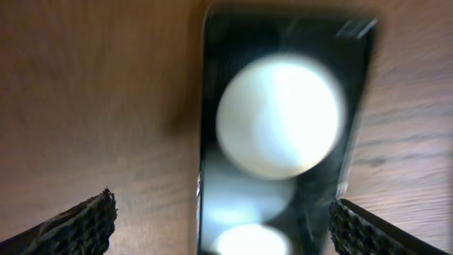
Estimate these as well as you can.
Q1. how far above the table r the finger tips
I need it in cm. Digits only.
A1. 2.6

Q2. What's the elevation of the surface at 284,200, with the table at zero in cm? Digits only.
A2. 0.0

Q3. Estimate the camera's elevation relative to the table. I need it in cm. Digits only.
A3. 10.8

